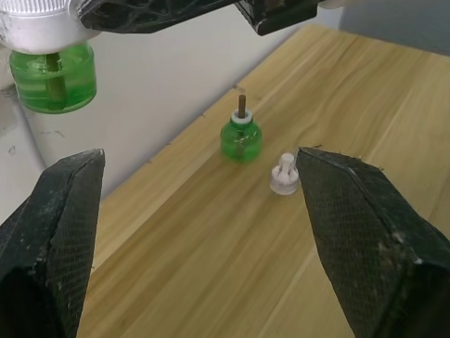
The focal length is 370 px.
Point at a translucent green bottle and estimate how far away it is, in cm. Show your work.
Pixel: (55, 83)
Endpoints: (16, 85), (94, 75)
Size in pixels = √((94 - 16)² + (85 - 75)²) = 79 px
True size ≈ 3.9 cm
Distance = focal length · true size / size in pixels = 370 · 3.9 / 79 = 18.3 cm
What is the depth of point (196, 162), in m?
0.403
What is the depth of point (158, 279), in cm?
30.5
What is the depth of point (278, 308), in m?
0.275
